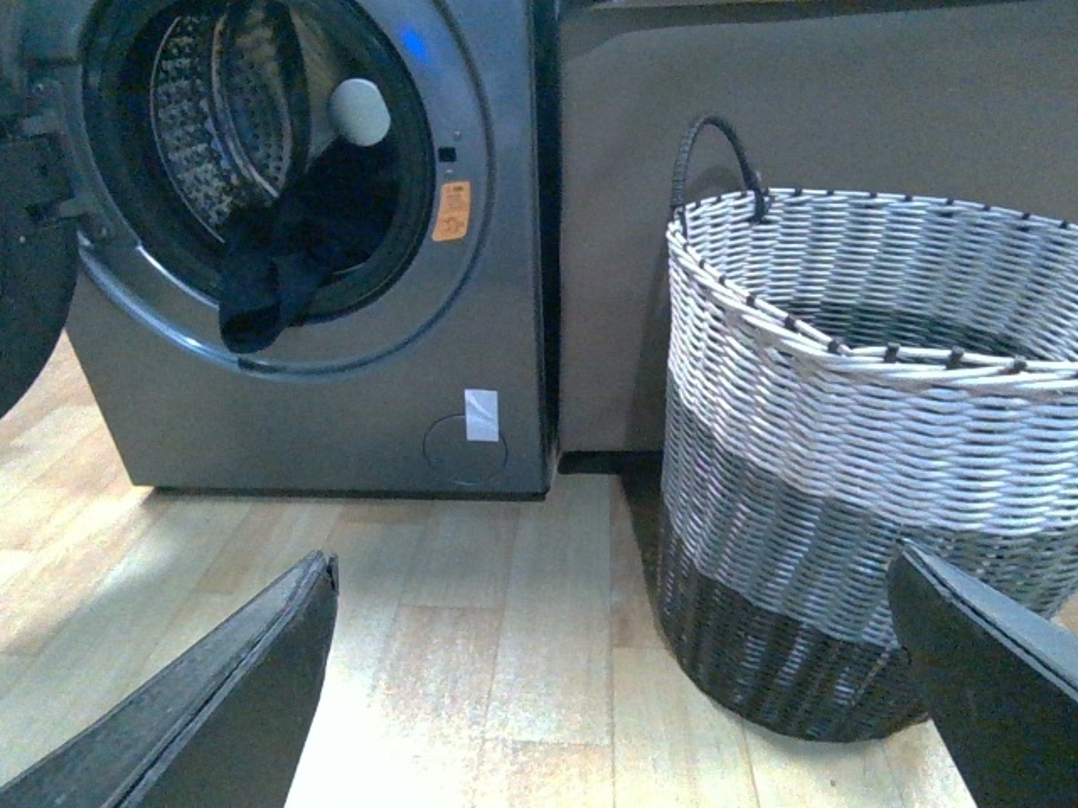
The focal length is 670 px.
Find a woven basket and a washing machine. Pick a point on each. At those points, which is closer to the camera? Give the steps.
Woven basket: pixel (873, 391), depth ~ 42.8 cm
Washing machine: pixel (443, 377), depth ~ 81.9 cm
Depths: 42.8 < 81.9
Closer to the camera: woven basket
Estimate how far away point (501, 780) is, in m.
0.618
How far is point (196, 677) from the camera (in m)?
0.073
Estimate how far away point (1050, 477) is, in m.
0.424
